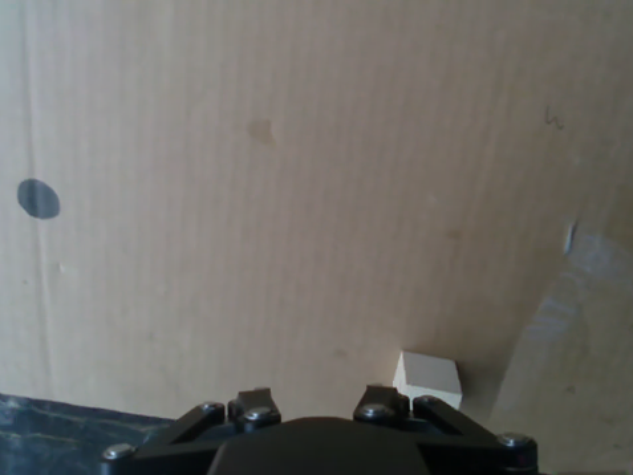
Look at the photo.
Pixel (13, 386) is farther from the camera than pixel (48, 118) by 2.7 inches.
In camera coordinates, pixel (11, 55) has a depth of 11.2 inches.
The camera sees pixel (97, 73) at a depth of 11.2 inches.
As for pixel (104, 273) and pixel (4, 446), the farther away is pixel (4, 446).
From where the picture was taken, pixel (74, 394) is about 14.4 inches away.
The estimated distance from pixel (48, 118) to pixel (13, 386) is 6.7 inches.
